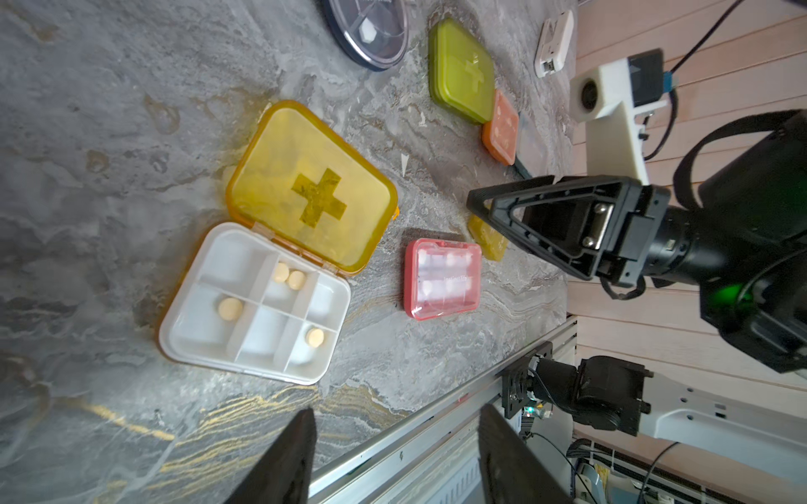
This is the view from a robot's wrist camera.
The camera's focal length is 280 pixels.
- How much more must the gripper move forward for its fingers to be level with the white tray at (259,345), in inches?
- 2.0 inches
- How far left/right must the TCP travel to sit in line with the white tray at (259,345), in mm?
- 73 millimeters to the left
